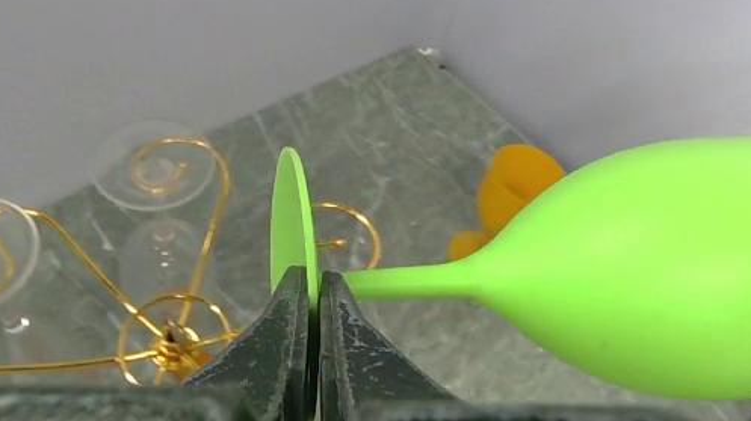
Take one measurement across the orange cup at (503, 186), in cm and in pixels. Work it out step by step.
True span ≈ 9.7 cm
Endpoints: (478, 208), (543, 152)
Span in pixels = √((543 − 478)² + (208 − 152)²) = 86 px
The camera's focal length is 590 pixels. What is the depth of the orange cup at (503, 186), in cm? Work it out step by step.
Depth = focal length × true span ÷ span in pixels = 590 × 9.7 ÷ 86 = 66.5 cm
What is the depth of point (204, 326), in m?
0.645
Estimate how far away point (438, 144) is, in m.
0.875
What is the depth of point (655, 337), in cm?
14.8
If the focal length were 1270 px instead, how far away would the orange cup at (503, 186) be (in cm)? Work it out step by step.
Depth = focal length × true span ÷ span in pixels = 1270 × 9.7 ÷ 86 = 143.2 cm
